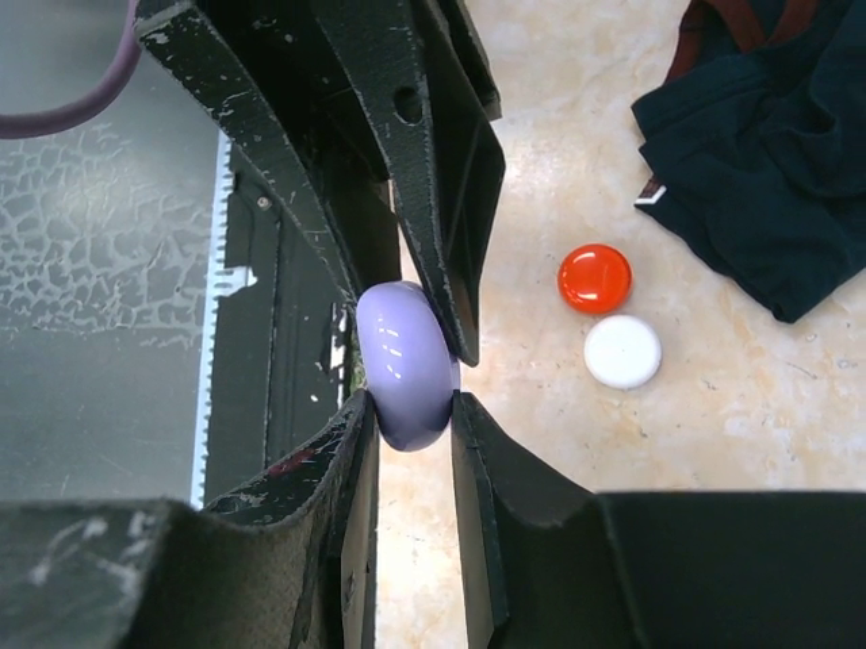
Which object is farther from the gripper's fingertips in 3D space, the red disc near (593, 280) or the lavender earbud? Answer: the red disc
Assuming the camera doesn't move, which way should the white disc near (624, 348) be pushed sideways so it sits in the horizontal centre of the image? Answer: left
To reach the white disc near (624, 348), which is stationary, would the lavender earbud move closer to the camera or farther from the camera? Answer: farther
